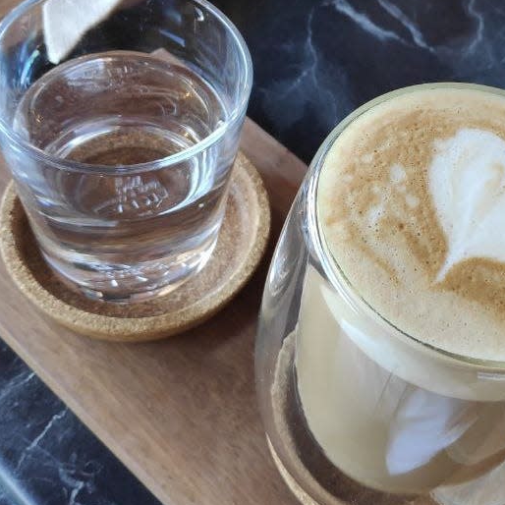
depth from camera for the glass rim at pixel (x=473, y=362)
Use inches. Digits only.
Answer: 12.7
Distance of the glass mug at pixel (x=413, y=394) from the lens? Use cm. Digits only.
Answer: 34.6
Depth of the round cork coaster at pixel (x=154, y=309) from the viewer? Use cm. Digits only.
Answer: 41.4
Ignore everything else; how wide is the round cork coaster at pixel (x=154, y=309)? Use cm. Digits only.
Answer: 7.7
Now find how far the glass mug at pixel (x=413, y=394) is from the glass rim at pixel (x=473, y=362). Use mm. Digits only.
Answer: 28
